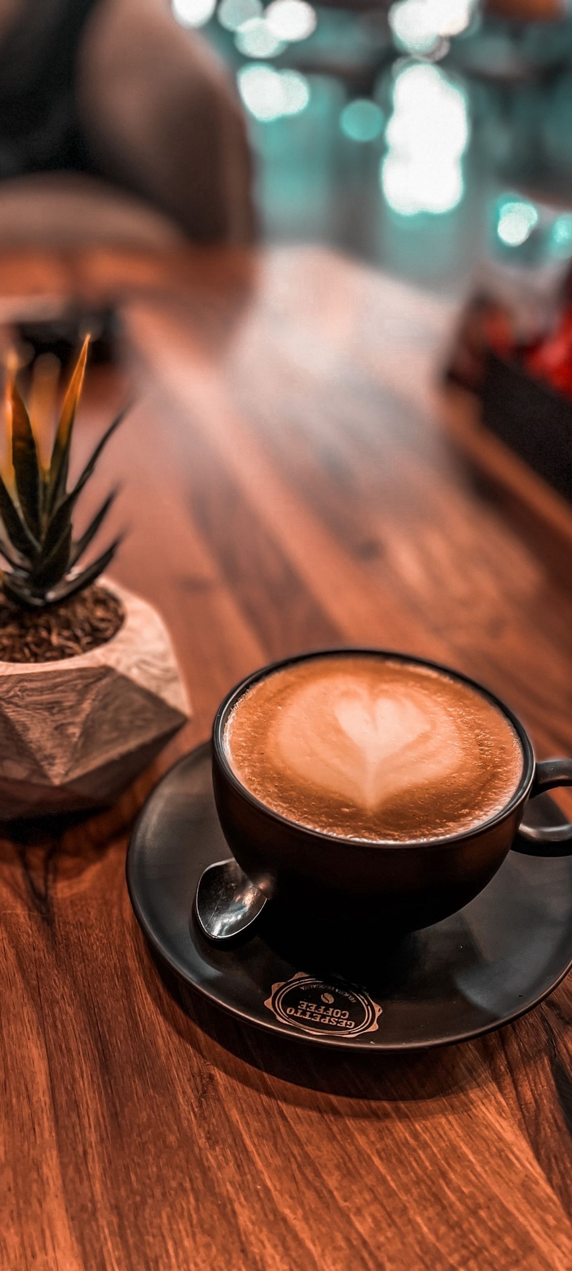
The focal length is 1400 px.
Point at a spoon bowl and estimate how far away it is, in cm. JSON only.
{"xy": [226, 901], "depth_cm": 39.7}
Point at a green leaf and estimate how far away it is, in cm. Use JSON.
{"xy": [65, 434], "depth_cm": 43.6}
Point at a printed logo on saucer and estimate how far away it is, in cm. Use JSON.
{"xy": [323, 1007], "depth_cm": 37.0}
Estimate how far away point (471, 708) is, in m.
0.414
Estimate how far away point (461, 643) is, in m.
0.570
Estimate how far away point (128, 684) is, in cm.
42.8
